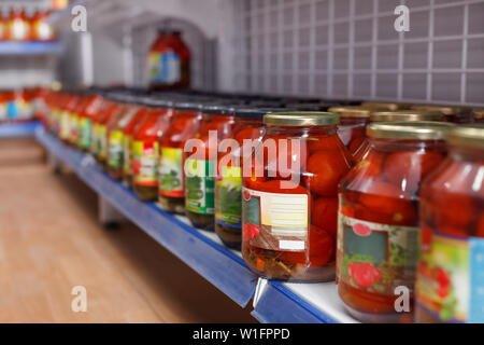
Please tell me how long the metal jar lid at (409,130) is.

Around 8.9 cm

